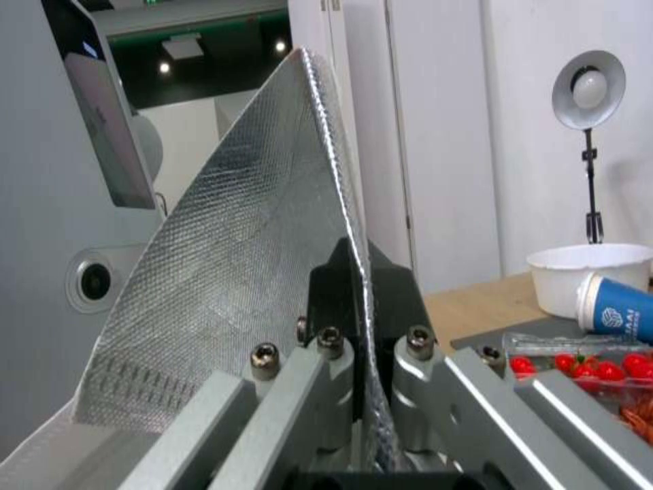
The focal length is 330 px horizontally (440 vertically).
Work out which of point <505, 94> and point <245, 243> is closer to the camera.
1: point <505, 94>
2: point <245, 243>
2

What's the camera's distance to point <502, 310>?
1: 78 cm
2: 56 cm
1

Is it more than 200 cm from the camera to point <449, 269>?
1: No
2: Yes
1

